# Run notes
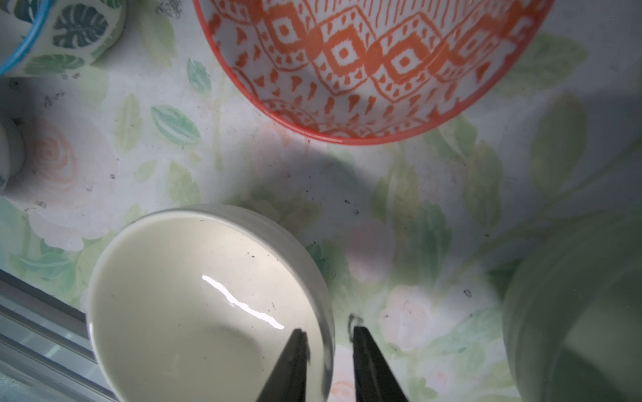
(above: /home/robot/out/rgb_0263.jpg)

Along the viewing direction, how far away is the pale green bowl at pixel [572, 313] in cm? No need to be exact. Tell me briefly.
Somewhere near 8 cm.

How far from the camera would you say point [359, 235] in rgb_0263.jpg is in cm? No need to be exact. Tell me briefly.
14 cm, roughly.

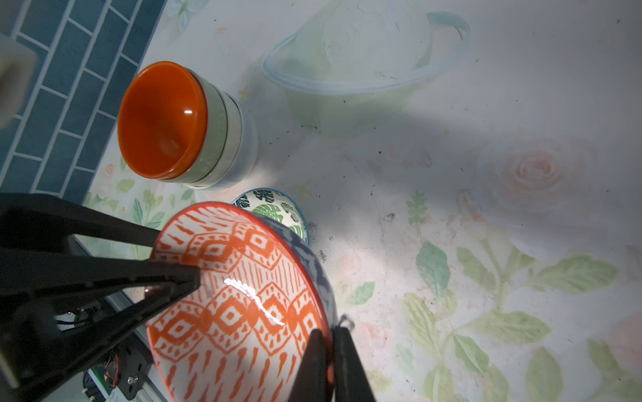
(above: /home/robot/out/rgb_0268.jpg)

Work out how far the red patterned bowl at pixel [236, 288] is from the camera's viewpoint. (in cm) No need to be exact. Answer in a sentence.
It's about 15 cm away.

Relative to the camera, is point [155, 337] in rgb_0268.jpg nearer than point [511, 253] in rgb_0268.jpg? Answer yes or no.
yes

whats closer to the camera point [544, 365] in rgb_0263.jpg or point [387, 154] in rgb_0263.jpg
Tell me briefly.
Going with point [544, 365] in rgb_0263.jpg.

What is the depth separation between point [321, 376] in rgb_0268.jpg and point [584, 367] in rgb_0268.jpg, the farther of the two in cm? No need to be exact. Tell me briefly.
Close to 12 cm.

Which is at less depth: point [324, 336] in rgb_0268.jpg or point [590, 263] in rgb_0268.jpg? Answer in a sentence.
The nearer one is point [324, 336] in rgb_0268.jpg.

